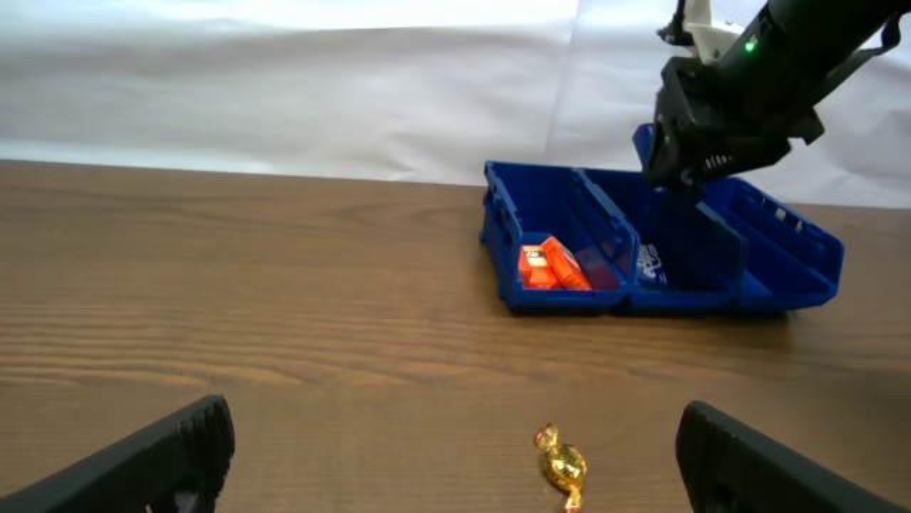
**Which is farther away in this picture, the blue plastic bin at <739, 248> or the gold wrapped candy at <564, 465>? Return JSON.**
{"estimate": "blue plastic bin"}

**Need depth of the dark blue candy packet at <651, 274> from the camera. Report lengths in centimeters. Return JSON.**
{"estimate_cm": 45.0}

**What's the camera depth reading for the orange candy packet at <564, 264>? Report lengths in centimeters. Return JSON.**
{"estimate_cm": 42.3}

